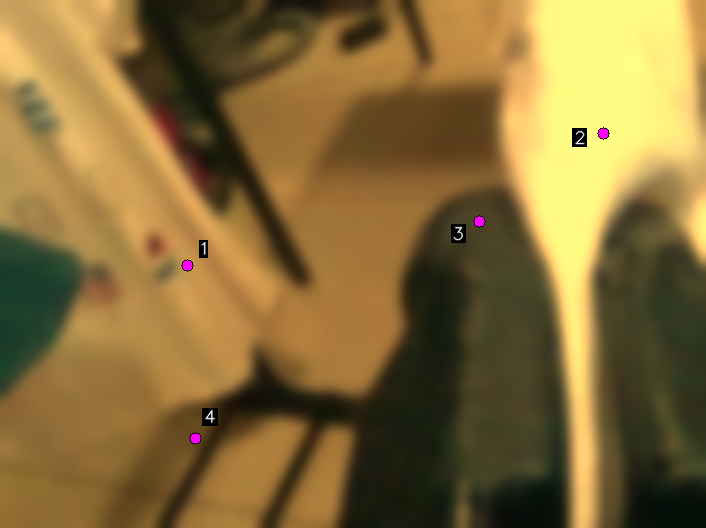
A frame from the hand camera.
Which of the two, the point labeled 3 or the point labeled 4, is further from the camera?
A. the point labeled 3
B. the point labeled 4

B. the point labeled 4

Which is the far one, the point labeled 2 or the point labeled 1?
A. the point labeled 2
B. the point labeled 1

B. the point labeled 1

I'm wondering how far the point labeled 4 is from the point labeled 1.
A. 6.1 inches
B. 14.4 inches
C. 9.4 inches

B. 14.4 inches

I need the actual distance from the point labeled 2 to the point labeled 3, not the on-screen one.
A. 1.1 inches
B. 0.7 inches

B. 0.7 inches

